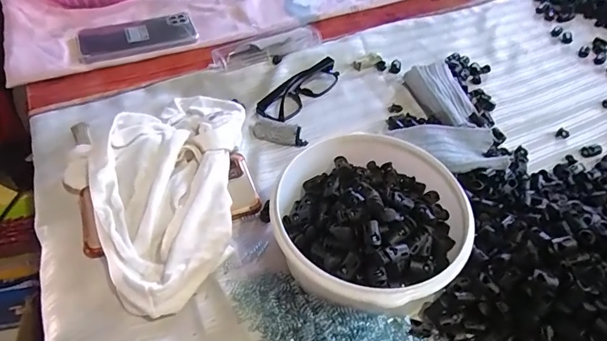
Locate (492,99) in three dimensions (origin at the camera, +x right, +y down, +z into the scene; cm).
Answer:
(24.7, -9.3, 54.3)

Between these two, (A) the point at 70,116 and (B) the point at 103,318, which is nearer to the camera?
(B) the point at 103,318

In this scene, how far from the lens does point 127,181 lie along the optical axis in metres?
0.40

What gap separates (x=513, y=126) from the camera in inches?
20.41

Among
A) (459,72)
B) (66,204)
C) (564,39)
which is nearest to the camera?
(66,204)

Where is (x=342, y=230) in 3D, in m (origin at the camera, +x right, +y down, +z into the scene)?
(0.031, 0.048, 0.331)

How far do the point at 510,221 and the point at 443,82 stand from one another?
0.22 metres

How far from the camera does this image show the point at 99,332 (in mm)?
336

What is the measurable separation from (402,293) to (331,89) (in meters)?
0.33

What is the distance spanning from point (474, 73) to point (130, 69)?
0.49 metres

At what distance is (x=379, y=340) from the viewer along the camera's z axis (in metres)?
0.31

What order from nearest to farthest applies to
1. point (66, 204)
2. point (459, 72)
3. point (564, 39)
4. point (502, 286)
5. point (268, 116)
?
point (502, 286) < point (66, 204) < point (268, 116) < point (459, 72) < point (564, 39)

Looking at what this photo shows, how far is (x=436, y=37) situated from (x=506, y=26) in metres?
0.12

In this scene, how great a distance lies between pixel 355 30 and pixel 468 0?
0.808 feet

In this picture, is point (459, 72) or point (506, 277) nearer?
point (506, 277)

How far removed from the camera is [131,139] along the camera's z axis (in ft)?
1.44

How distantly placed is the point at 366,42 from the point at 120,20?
1.348ft

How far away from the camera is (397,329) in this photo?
1.067 feet

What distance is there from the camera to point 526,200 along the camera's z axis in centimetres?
39.3

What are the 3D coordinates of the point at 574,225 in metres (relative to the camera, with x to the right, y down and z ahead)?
(0.230, 0.047, 0.353)

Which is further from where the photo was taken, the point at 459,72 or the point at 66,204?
the point at 459,72

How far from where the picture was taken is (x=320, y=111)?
53.1 centimetres

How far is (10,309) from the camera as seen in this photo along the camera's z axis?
758 mm
